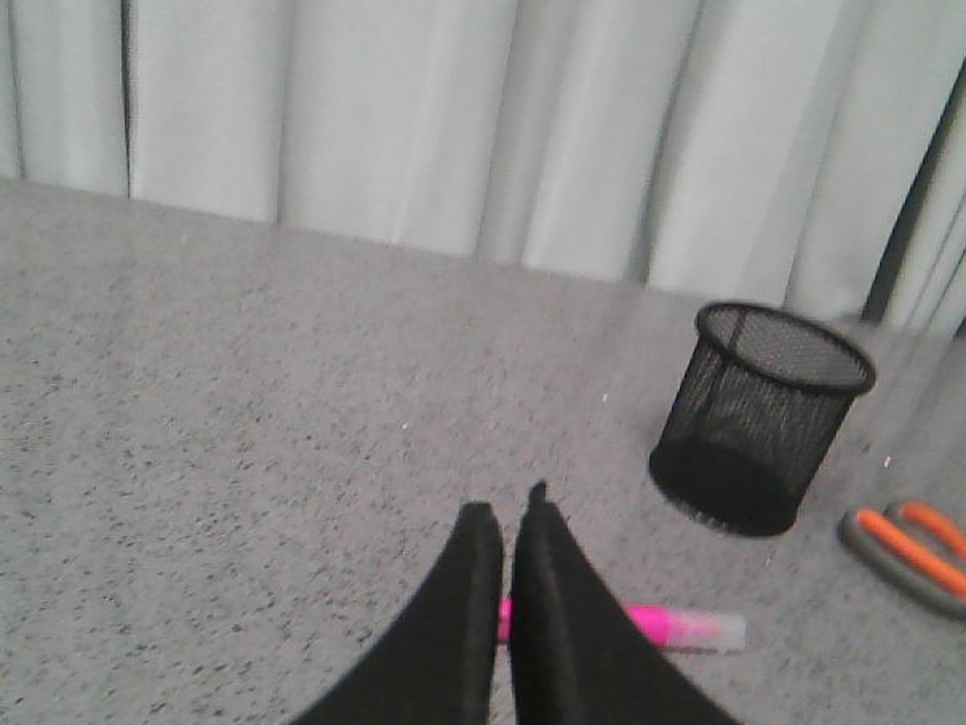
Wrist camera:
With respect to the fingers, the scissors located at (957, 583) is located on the right.
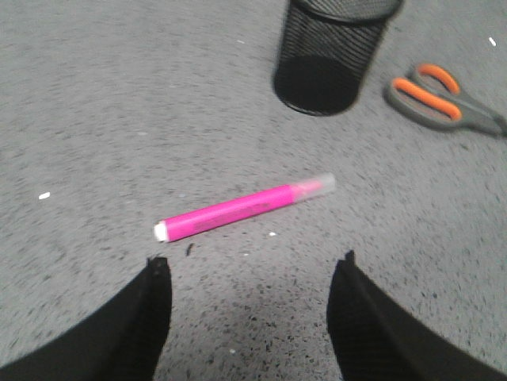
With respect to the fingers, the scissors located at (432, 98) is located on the right.
